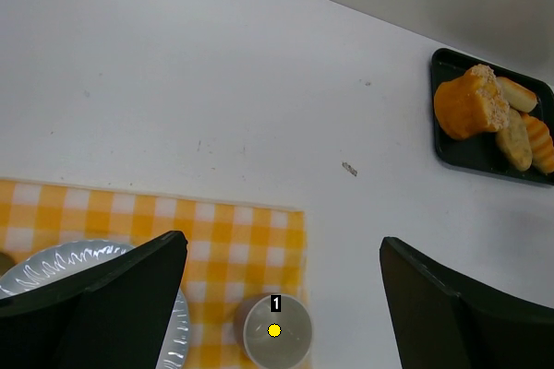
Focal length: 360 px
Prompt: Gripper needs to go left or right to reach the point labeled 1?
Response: Horizontally, the point labeled 1 is offset from the gripper to the left.

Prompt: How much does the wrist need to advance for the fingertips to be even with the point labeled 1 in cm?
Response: Depth-wise, along the approach, the point labeled 1 lies in front of the fingers by 7.8 centimeters.

